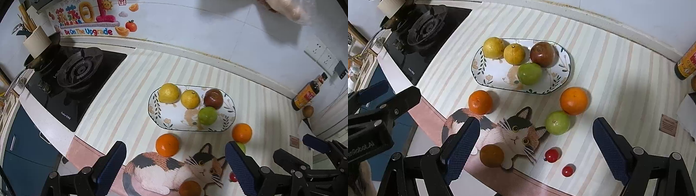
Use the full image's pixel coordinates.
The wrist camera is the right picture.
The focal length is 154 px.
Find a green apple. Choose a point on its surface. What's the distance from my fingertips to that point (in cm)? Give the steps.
Where the fingertips would meet: pixel (537, 119), depth ≈ 12.9 cm
Green apple: pixel (529, 73), depth ≈ 36.3 cm
Ahead = object depth - fingertip depth = 36.3 - 12.9 = 23.4 cm
Right of the fingertips ≈ -1.5 cm
Down from the fingertips ≈ -4.5 cm
Distance = sqrt(ahead^2 + right^2 + down^2) = sqrt(23.4^2 + (-1.5)^2 + (-4.5)^2) = 23.9 cm
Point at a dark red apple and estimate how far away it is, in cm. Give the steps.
Position in the image: (542, 54)
Edges: (531, 48), (553, 59)
Size in the image = sqrt((553 - 531)^2 + (59 - 48)^2) = 25 px
Real size ≈ 6.2 cm
Depth = focal length * real size / size in the image = 154 * 6.2 / 25 = 38.2 cm
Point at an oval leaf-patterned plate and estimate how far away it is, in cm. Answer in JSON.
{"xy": [563, 79], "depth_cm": 37.6}
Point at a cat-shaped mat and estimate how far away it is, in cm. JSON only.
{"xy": [512, 133], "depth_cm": 35.4}
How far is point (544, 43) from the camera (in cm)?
37.8
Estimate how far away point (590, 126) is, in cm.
33.8
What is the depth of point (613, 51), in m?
0.419
